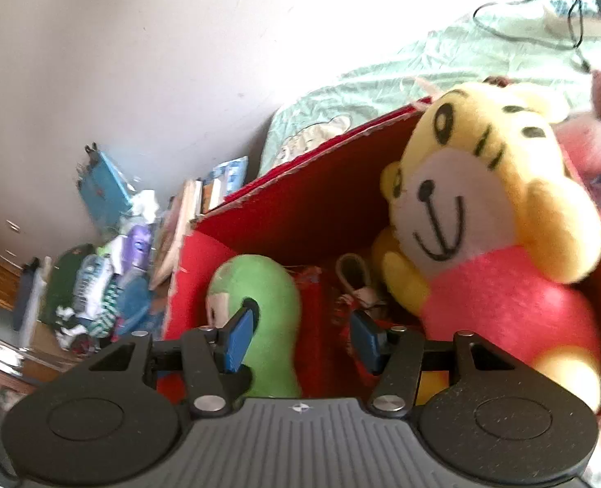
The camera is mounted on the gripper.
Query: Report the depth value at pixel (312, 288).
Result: 25.9 centimeters
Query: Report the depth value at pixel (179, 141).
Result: 66.9 centimeters
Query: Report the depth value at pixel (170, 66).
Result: 50.3 centimeters
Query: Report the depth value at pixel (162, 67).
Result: 50.3 centimeters
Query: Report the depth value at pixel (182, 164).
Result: 73.2 centimeters
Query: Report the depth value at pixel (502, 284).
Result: 10.3 centimeters
